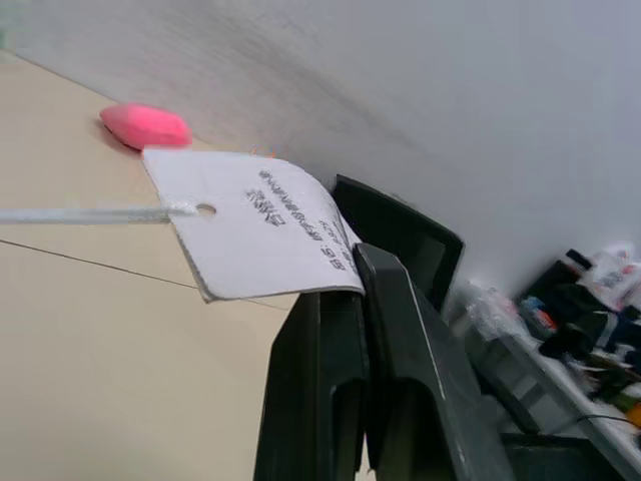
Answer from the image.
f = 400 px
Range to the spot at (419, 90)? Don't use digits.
eighty-two centimetres
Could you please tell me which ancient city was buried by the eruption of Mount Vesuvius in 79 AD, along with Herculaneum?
The Roman city of Pompeii was buried by that eruption.
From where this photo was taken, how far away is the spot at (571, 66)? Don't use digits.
eighty-seven centimetres
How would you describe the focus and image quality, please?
Somewhat soft and slightly blurry
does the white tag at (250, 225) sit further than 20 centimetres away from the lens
no
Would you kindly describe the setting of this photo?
It is an indoor room with a pale beige surface beside a plain whitish wall, with a cluttered table in the background.
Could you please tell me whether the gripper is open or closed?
Closed on a white tag
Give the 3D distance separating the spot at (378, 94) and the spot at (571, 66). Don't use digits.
forty-five centimetres
